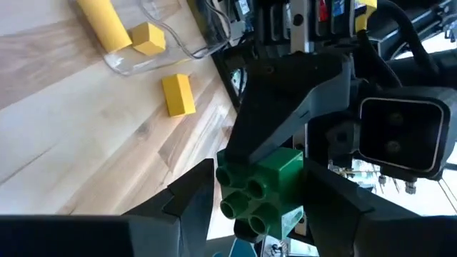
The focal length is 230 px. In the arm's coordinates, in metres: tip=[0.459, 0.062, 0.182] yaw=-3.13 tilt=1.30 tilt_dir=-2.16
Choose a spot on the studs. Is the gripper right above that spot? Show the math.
Studs: pixel (227, 179)
Where the gripper would land: (30, 208)
Gap right in the picture ≈ -0.013 m (measured parallel to the ground, though from here the point appears right of the landing spot)
Gap up in the picture ≈ -0.009 m (measured parallel to the ground, though from here the point appears above the landing spot)
Picture right, in the arm's axes = (cos(yaw), sin(yaw)) = (cos(-3.13), sin(-3.13)) = (-1.000, -0.012)
Picture up, in the arm's axes = (-sin(yaw), cos(yaw)) = (0.012, -1.000)
Move = gap right × picture right + gap up × picture up = -0.013 × (-1.000, -0.012) + (-0.009) × (0.012, -1.000) = (0.013, 0.009) m
New position = tip + move = (0.459, 0.062) + (0.013, 0.009) = (0.472, 0.071) m
Length of the move = √(0.013² + 0.009²) = 0.016 m
Lined up (within 0.02 m)? 0.016 < 0.02, so yes
